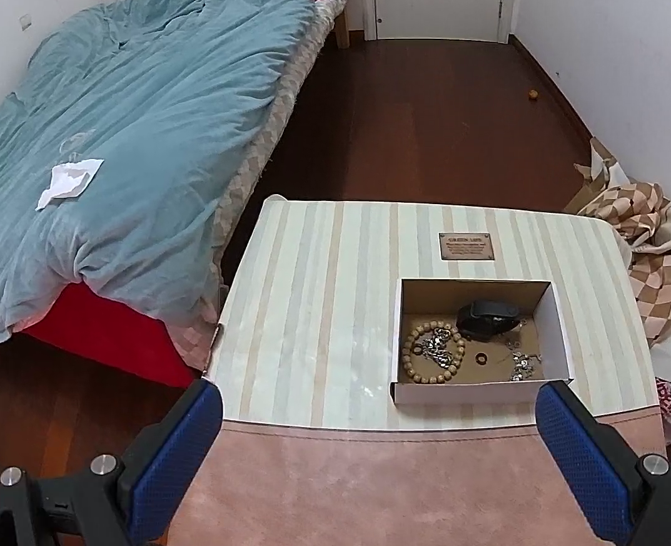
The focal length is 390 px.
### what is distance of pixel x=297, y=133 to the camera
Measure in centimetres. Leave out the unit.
152.2

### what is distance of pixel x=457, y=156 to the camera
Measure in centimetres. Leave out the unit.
132.0

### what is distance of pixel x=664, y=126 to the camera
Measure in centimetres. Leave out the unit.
74.8

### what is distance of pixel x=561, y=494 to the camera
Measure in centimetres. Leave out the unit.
30.1

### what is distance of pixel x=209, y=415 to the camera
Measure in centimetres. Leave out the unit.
10.3

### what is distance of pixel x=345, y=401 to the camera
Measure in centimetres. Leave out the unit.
40.7

